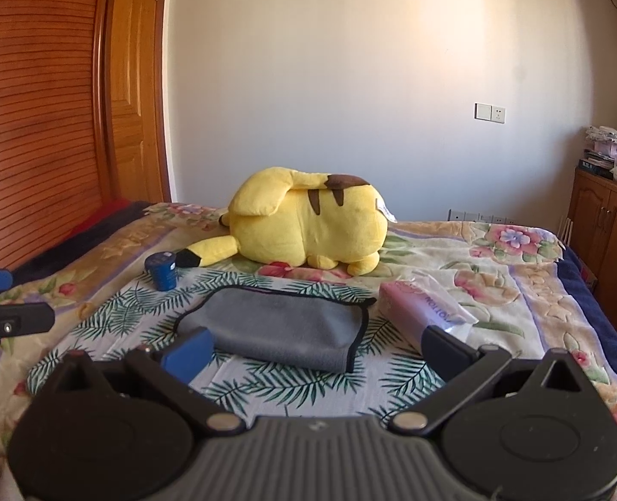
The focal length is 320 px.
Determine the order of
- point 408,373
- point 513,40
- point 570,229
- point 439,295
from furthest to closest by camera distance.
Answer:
1. point 570,229
2. point 513,40
3. point 439,295
4. point 408,373

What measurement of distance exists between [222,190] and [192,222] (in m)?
1.031

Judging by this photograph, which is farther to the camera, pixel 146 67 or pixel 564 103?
pixel 146 67

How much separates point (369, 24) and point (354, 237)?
4.371 ft

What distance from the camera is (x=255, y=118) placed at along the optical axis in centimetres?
171.4

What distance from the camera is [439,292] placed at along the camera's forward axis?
0.478 metres

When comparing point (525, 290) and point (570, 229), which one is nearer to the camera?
point (525, 290)

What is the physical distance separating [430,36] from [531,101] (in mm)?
641

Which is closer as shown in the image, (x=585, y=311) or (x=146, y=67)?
(x=585, y=311)

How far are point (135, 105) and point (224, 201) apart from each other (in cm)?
86.6

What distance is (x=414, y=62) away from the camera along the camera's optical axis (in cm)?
136.1

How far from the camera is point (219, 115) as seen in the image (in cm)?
175.6

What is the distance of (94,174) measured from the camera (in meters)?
0.869

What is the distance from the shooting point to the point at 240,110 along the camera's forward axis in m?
1.712

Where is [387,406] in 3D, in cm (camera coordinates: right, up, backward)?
(10.1, -20.1, -36.6)

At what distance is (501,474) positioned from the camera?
3.5 centimetres

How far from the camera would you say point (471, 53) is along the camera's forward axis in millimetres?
1247

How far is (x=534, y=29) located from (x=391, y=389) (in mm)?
1879

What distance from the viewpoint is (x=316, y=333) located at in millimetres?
485

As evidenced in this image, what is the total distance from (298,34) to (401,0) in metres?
0.594

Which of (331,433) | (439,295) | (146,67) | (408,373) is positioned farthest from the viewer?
(146,67)

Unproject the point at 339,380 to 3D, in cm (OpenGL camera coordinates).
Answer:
(4.2, -18.0, -41.2)

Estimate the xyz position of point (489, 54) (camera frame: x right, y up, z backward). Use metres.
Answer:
(0.927, 1.027, -1.212)
